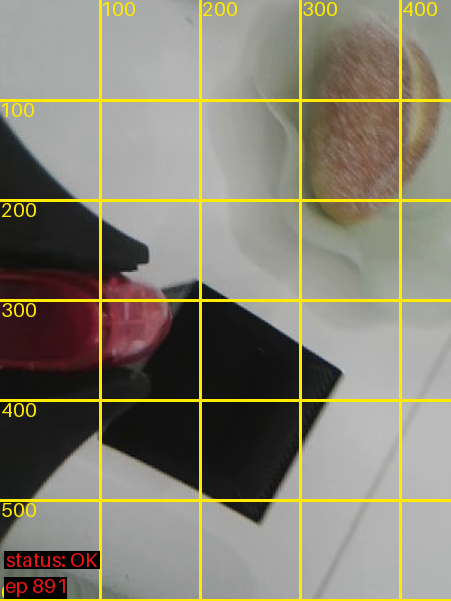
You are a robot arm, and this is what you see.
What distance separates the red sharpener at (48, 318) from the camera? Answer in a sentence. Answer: From the viewpoint of this photo, the red sharpener at (48, 318) is 4 inches away.
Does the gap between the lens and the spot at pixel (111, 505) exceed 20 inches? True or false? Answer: false
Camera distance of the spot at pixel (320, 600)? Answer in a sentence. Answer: The z-distance from the camera to the spot at pixel (320, 600) is 13 inches.
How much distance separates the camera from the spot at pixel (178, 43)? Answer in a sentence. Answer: The estimated depth of the spot at pixel (178, 43) from the camera is 12 inches.
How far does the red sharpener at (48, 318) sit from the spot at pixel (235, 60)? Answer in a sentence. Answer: The spot at pixel (235, 60) and the red sharpener at (48, 318) are 11 inches apart.
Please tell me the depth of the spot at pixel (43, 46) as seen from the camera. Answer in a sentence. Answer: The camera sees the spot at pixel (43, 46) at a depth of 12 inches.
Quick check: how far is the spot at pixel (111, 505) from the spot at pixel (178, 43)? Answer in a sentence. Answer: The spot at pixel (111, 505) and the spot at pixel (178, 43) are 10 inches apart.
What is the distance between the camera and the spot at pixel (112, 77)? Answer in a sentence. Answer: The spot at pixel (112, 77) sits 12 inches from the camera.
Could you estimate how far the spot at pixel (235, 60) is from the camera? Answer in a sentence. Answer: The camera is separated from the spot at pixel (235, 60) by 13 inches.
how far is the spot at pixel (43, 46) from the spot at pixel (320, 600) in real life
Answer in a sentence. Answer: distance from the spot at pixel (320, 600) to the spot at pixel (43, 46) is roughly 14 inches
